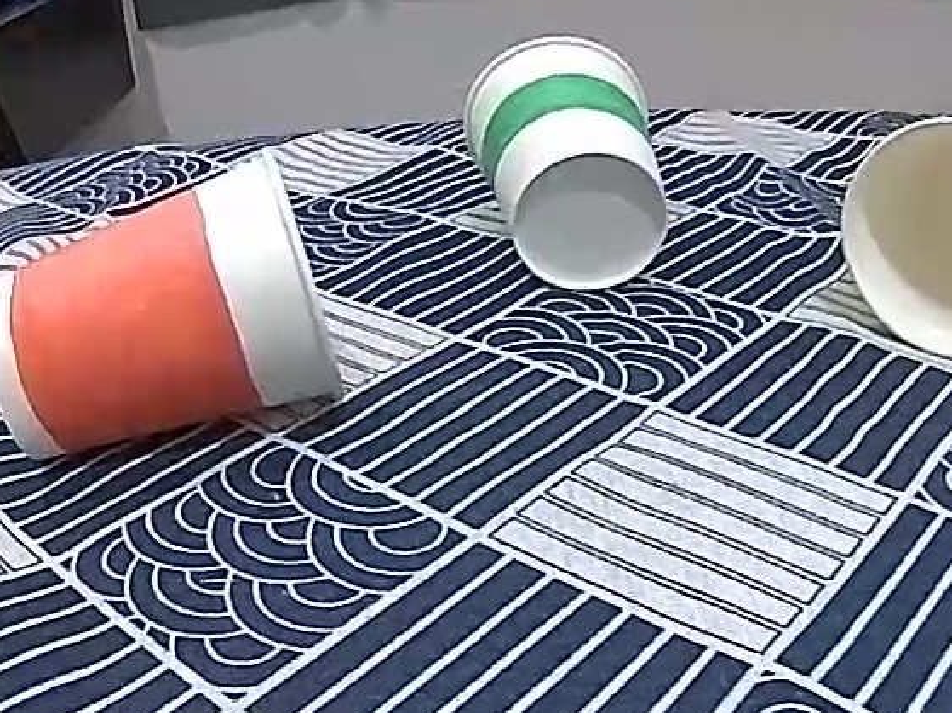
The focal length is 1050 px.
The true width of the green-banded white paper cup at <554, 114> is 2 in.
The distance between the camera and the orange-banded white paper cup at <184, 313> comes out to 10 in.
